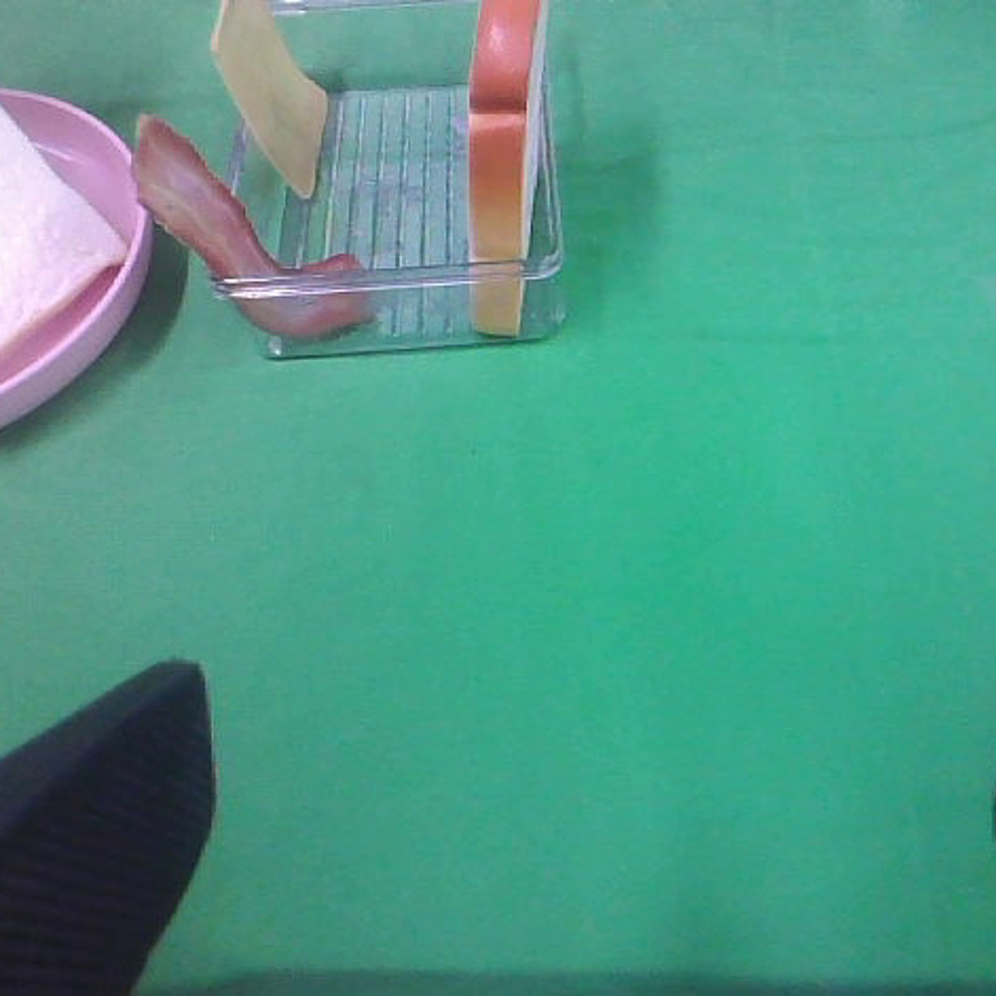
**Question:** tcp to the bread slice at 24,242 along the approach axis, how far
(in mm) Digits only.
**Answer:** 344

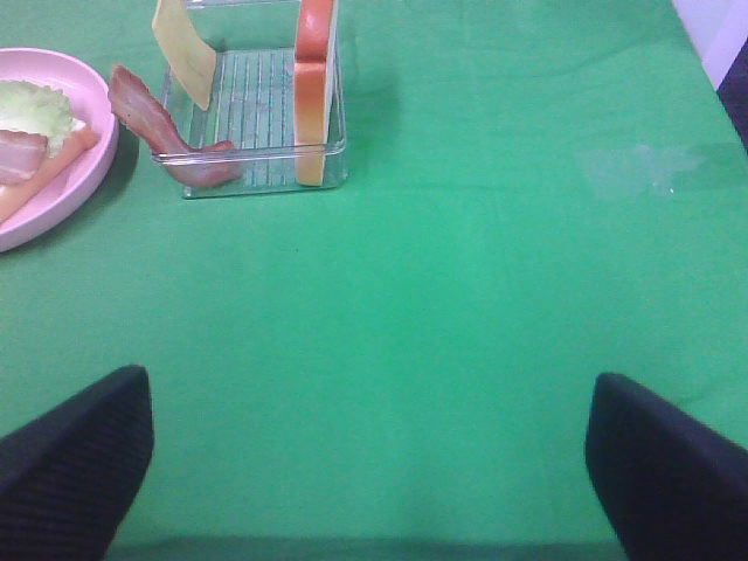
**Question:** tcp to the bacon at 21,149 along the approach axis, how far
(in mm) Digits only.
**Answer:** 331

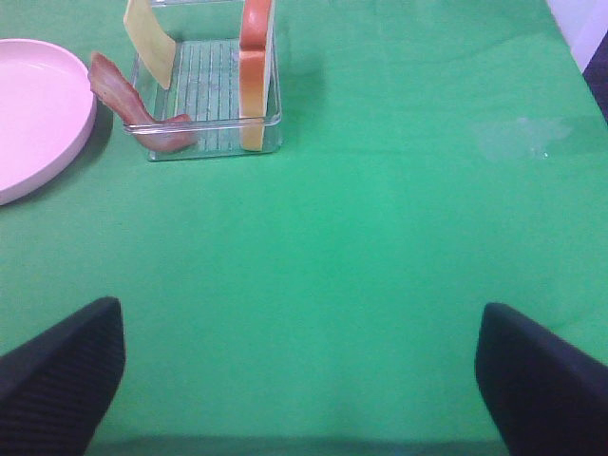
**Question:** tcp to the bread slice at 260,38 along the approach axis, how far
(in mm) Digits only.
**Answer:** 271

